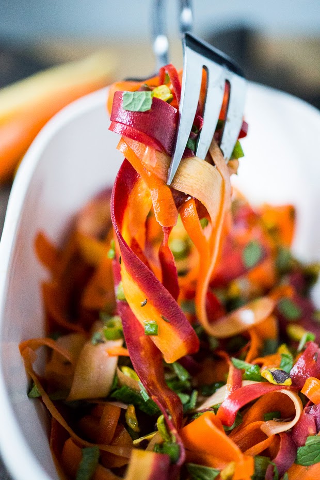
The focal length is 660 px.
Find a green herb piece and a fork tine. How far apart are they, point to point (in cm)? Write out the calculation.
Green herb piece: pixel (136, 400), depth ≈ 25.1 cm
Fork tine: pixel (186, 105), depth ≈ 24.8 cm
Gap in the image plane ≈ 11.4 cm
Depth gap = 25.1 − 24.8 = 0.3 cm
Straight-line distance = √(gap in the image plane² + depth gap²) = √(11.4² + 0.3²) = 11.4 cm
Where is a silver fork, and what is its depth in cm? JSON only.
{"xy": [212, 97], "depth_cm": 26.5}
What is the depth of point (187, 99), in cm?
25.0
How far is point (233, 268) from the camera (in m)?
0.321
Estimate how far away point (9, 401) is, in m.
0.218
